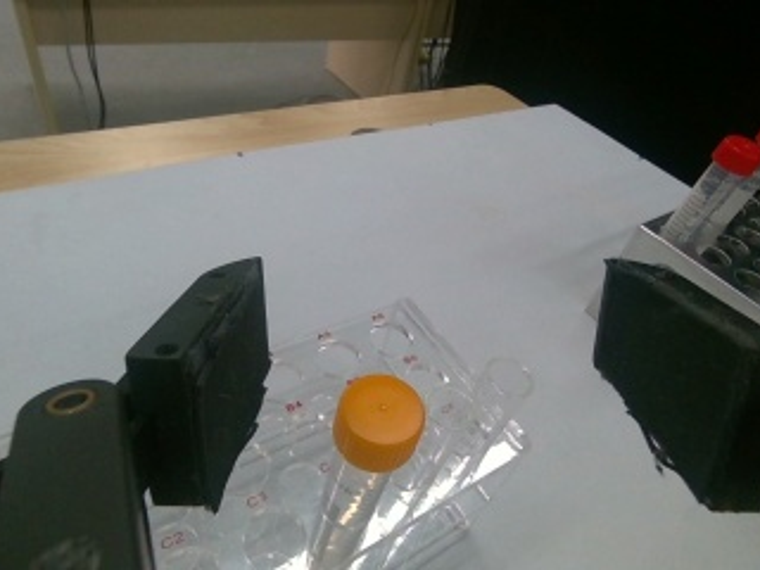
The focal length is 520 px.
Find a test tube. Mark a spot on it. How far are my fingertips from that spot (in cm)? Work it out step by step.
Where the fingertips would meet: pixel (425, 294), depth ≈ 11.2 cm
Test tube: pixel (737, 155), depth ≈ 25.4 cm
Ahead = object depth - fingertip depth = 25.4 - 11.2 = 14.2 cm
Right of the fingertips ≈ 16.8 cm
Down from the fingertips ≈ -6.6 cm
Total distance = √(ahead² + right² + down²) = √(14.2² + 16.8² + (-6.6)²) = 23.0 cm
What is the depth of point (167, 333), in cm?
7.2
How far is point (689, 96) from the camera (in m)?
0.95
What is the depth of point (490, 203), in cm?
42.9
